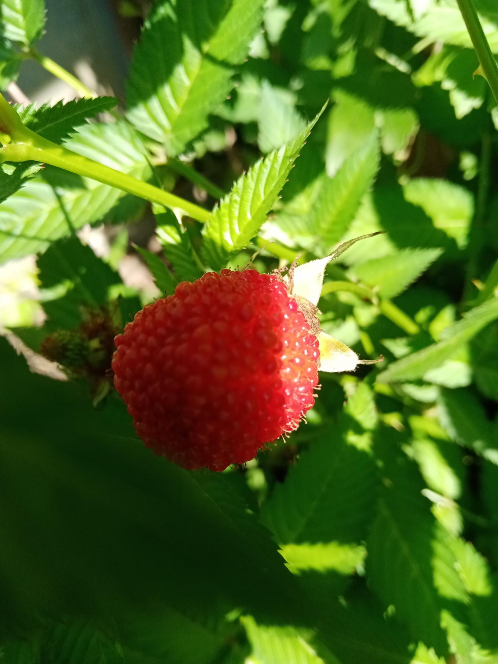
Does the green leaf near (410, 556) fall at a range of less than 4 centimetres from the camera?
no
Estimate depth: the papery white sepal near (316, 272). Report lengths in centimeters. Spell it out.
seven centimetres
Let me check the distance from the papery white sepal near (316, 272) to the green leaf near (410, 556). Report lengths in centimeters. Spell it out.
five centimetres
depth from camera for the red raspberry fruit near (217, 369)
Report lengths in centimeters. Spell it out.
six centimetres
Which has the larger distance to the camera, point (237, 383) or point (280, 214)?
point (280, 214)
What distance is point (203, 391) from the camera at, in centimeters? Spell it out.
six centimetres
